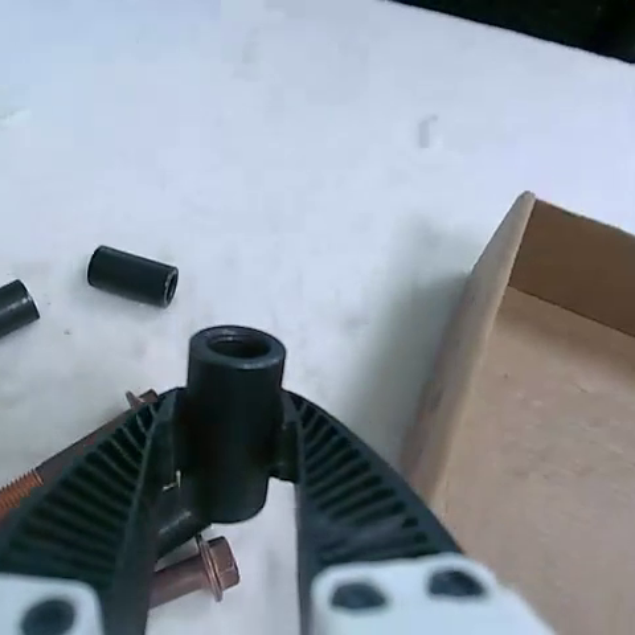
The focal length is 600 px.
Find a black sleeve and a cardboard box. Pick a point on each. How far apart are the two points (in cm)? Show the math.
Black sleeve: pixel (234, 397), depth ≈ 11.8 cm
Cardboard box: pixel (561, 438), depth ≈ 23.4 cm
Gap in the image plane ≈ 12.8 cm
Depth gap = 23.4 - 11.8 = 11.6 cm
Total distance = sqrt(gap in the image plane^2 + depth gap^2) = sqrt(12.8^2 + 11.6^2) = 17.3 cm
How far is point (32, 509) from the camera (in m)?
0.092
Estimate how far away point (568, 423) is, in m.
0.238
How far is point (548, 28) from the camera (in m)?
0.641
